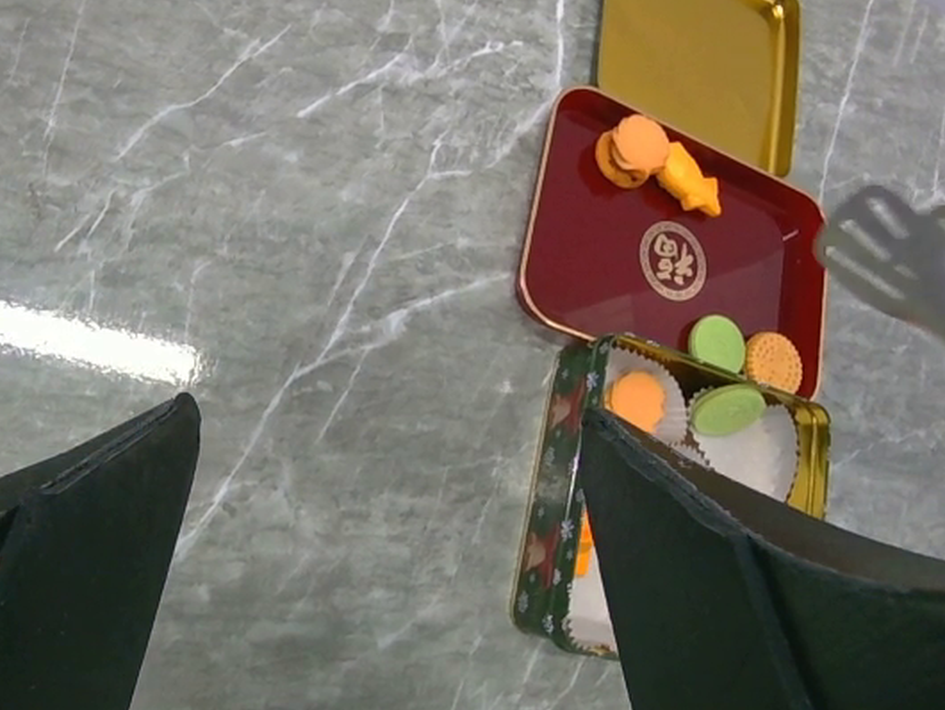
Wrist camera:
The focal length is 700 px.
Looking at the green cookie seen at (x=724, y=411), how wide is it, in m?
~0.049 m.
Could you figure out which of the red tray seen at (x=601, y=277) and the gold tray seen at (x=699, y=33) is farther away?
The gold tray.
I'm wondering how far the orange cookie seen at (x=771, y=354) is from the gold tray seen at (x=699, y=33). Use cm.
~25.1 cm.
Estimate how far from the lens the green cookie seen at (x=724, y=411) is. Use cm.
~43.2 cm.
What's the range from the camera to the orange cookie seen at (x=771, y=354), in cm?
~47.6 cm.
